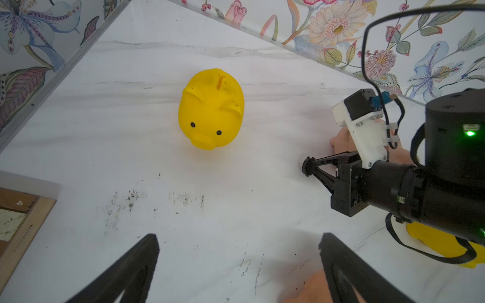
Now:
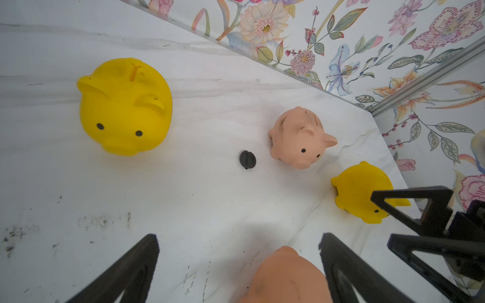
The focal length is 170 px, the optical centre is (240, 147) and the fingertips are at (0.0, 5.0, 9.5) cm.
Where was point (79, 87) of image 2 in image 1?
[183, 94]
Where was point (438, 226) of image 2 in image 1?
out of view
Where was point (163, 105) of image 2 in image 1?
[240, 110]
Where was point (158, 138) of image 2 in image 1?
[231, 137]
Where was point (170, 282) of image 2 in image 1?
[229, 262]
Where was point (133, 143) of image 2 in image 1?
[213, 140]
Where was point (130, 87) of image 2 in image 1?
[217, 94]
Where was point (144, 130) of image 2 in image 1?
[223, 130]
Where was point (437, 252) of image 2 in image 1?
out of view
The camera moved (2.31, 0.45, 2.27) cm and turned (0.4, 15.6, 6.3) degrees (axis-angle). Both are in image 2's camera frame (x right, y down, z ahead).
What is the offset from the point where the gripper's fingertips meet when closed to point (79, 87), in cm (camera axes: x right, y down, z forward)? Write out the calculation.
In image 1: (183, 94)
Lens distortion: small
With the camera's turn undone = (183, 94) rotated by (-0.4, -15.6, -6.3) degrees = (118, 98)
Shift in x = 118 − 79 = 39 px
Pixels from centre = 118 − 240 = -122 px
Depth = (focal length × move right − pixels from centre × move ahead) / shift = (170 × 2.31 − (-122) × 2.27) / 39 = (392.7 − (-276.94)) / 39 = 669.64 / 39 = 17.2 cm
Right of the camera ≈ -16.3 cm
Down from the camera ≈ -5.7 cm
From the fingertips = (right, down, depth) − fingertips = (-16.3, -5.7, 17.2) − (0.0, 5.0, 9.5) = (-16.3, -10.7, 7.7) cm
Would closing now pinch that exact spot? no
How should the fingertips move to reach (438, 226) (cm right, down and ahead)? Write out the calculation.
In image 1: out of view, so can't triangulate
Depth by eye ≈ 20.2 cm
Right of the camera ≈ 23.7 cm
Down from the camera ≈ 8.8 cm
From the fingertips = (right, down, depth) − fingertips = (23.7, 8.8, 20.2) − (0.0, 5.0, 9.5) = (23.7, 3.8, 10.7) cm
Would closing now pinch that exact spot? no
